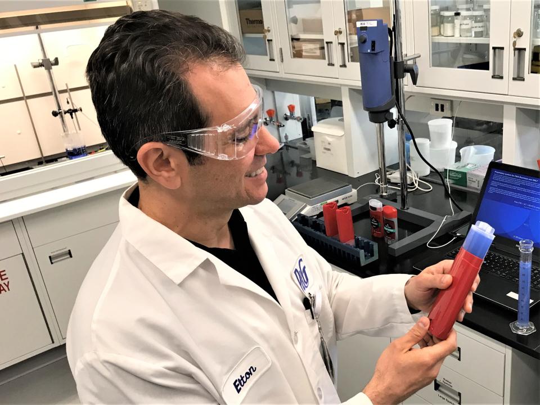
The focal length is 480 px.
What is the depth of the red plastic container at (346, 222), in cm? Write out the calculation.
Edges: (343, 206), (347, 243)
Actual size ≈ 14.0 cm
Size in the image = √((347 - 343)² + (243 - 206)²) = 37 px
Depth = focal length · actual size / size in the image = 480 · 14.0 / 37 = 181.6 cm
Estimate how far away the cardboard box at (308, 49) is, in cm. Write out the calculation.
Edges: (291, 48), (324, 49)
Actual size ≈ 16.9 cm
Size in the image = √((324 - 291)² + (49 - 48)²) = 33 px
Depth = focal length · actual size / size in the image = 480 · 16.9 / 33 = 245.8 cm
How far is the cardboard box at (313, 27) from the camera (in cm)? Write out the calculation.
Edges: (302, 26), (322, 26)
Actual size ≈ 9.8 cm
Size in the image = 322 - 302 = 20 px
Depth = focal length · actual size / size in the image = 480 · 9.8 / 20 = 235.2 cm
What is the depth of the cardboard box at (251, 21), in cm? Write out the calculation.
Edges: (239, 21), (263, 21)
Actual size ≈ 13.9 cm
Size in the image = 263 - 239 = 24 px
Depth = focal length · actual size / size in the image = 480 · 13.9 / 24 = 278.0 cm
